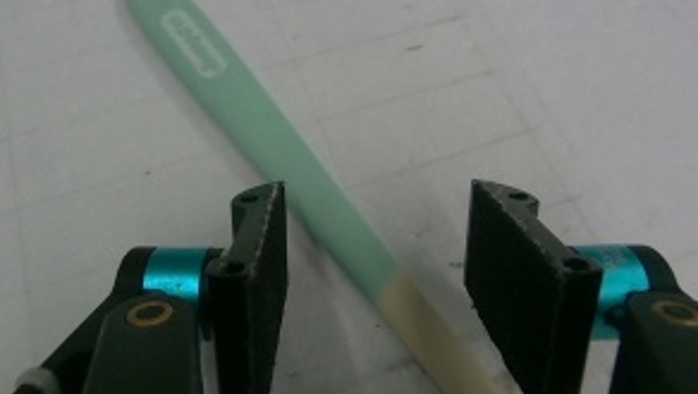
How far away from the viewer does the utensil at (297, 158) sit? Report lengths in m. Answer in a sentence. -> The depth of the utensil at (297, 158) is 0.120 m.
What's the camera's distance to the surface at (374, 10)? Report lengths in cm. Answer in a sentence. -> From where the picture was taken, the surface at (374, 10) is about 14.4 cm away.
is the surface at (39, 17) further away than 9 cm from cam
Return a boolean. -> true
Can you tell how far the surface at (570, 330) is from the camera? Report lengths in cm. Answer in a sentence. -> Measured from the camera, the surface at (570, 330) is 7.0 cm away.
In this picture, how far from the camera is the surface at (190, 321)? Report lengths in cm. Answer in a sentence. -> In camera coordinates, the surface at (190, 321) has a depth of 6.4 cm.
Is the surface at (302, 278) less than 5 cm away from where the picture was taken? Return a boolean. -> false
